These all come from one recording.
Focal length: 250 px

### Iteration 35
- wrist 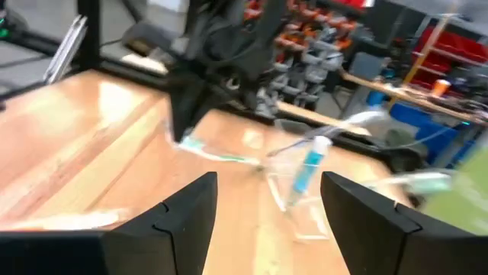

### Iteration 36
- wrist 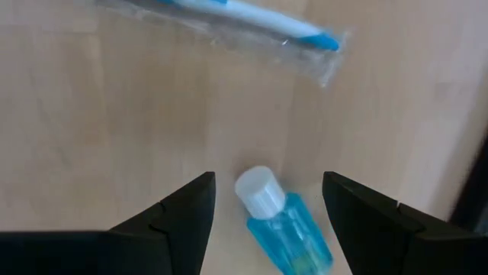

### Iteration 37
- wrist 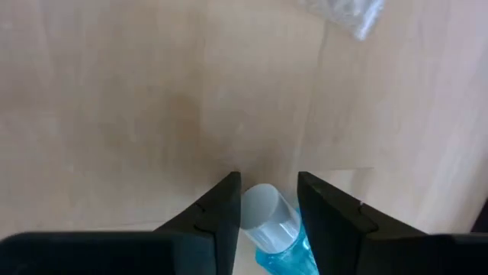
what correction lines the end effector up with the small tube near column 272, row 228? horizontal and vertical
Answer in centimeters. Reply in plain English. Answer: The offset is 0.0 cm right and 1.3 cm down.

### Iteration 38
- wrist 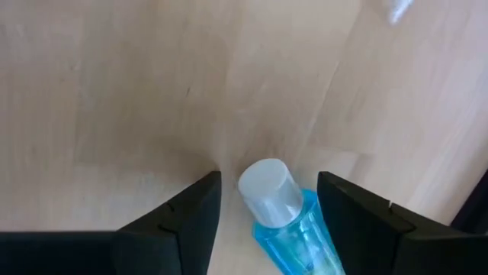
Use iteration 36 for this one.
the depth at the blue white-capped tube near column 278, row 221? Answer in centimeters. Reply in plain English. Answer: That's 13.8 cm.
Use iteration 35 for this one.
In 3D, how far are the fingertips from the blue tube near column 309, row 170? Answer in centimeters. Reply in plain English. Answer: approx 28.0 cm
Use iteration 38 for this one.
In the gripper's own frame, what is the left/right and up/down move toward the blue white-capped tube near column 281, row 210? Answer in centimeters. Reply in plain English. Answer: About 0.5 cm right and 0.7 cm down.
